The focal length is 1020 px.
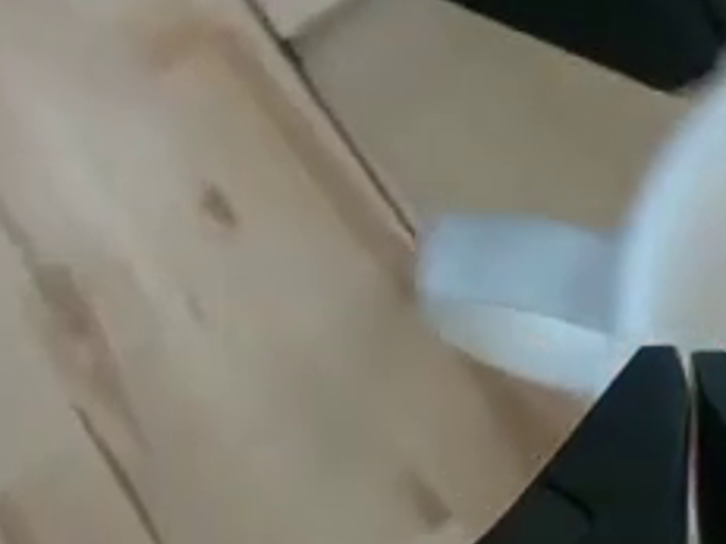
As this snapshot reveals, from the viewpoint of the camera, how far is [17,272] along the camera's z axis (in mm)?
442

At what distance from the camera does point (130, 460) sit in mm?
402

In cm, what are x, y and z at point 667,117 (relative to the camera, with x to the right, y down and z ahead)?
(7.0, -3.5, 22.6)

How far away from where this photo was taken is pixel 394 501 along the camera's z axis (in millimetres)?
368

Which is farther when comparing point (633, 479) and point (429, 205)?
point (429, 205)

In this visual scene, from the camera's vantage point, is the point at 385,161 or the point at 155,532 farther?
the point at 155,532

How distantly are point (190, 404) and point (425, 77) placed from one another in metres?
0.197

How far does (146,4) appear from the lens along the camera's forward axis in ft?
1.535

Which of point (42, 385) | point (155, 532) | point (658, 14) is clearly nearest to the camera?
point (658, 14)

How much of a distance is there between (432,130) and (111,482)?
0.218 meters

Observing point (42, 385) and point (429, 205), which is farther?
point (42, 385)

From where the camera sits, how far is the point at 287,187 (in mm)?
420

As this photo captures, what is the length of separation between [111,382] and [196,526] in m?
0.066

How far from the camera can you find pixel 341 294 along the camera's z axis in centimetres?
39.9

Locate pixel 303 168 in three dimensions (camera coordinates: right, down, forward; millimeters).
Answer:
(-21, -42, 421)

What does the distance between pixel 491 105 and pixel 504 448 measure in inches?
6.29

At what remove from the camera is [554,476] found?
2.91 inches

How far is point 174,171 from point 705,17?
1.085ft

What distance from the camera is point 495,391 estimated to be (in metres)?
0.370

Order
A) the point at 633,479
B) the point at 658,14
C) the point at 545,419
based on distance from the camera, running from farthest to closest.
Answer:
the point at 545,419 > the point at 658,14 > the point at 633,479

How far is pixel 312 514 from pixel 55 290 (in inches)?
5.46

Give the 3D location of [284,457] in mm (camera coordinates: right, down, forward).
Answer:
(-25, 66, 385)

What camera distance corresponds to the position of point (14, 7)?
48.6cm
